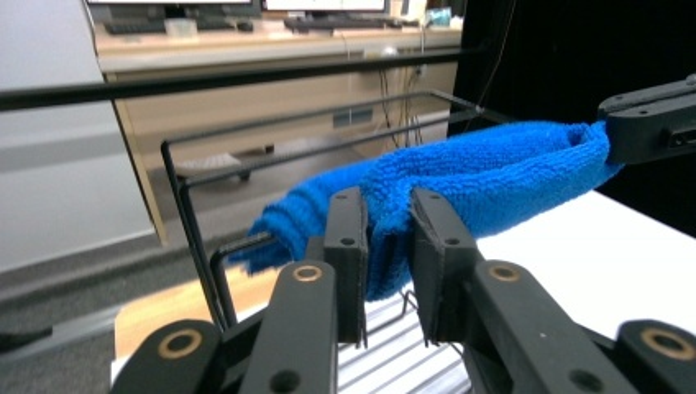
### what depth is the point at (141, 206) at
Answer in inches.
Somewhere near 51.1 in.

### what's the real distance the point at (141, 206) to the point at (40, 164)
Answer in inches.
It comes to 12.5 in.

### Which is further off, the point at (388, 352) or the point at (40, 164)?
The point at (40, 164) is the farther one.

